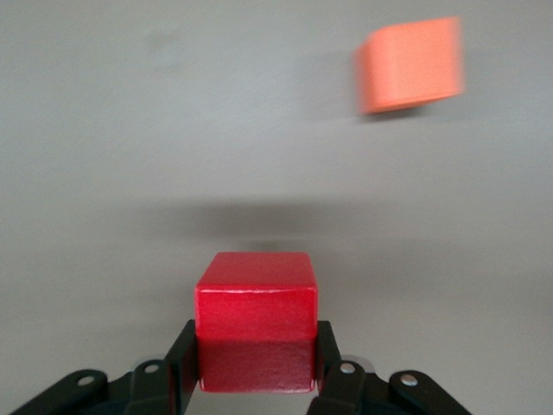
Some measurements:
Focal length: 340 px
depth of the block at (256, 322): 14 cm
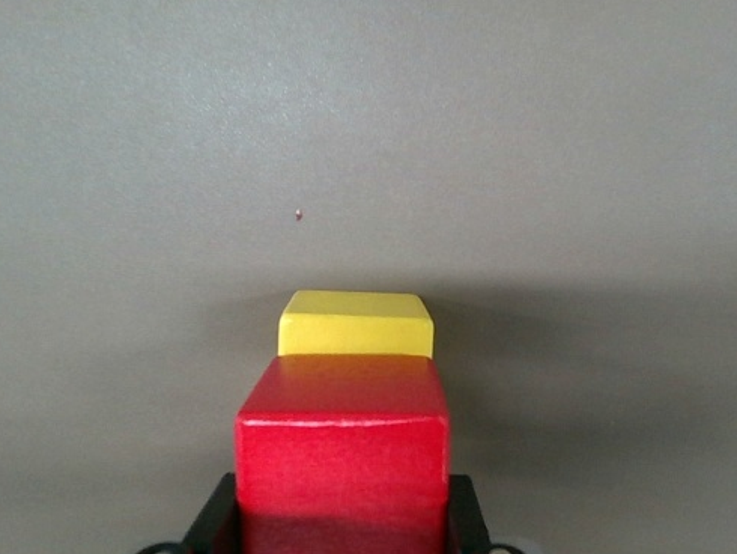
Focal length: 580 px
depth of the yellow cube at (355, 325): 18 cm
